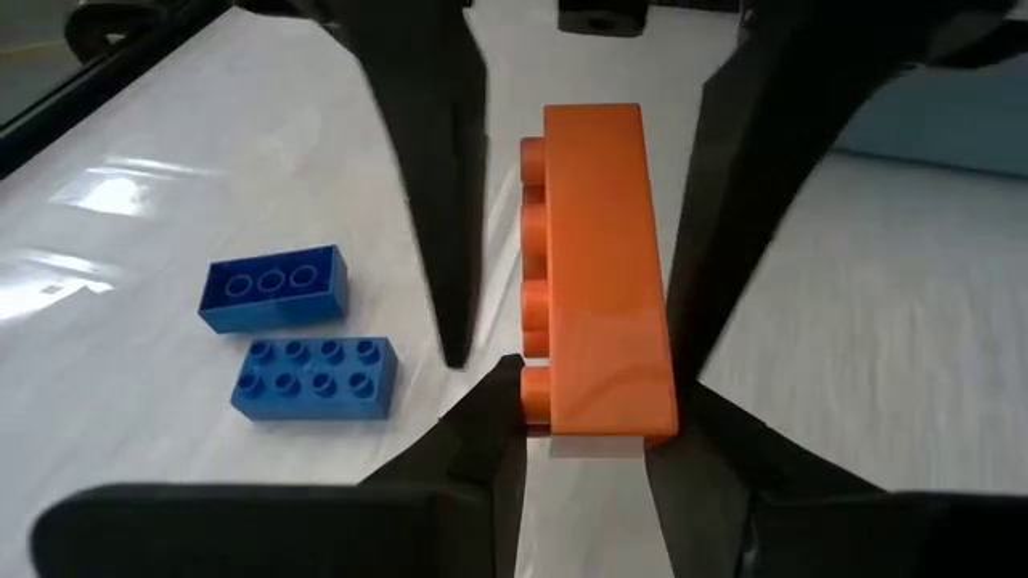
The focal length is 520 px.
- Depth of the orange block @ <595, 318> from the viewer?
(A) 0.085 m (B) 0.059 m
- (A)
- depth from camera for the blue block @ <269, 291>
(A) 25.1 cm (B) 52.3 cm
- (A)
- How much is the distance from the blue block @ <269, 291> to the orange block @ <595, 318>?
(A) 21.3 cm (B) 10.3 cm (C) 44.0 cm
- (A)
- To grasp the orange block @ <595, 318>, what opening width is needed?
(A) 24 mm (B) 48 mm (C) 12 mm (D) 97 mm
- (A)
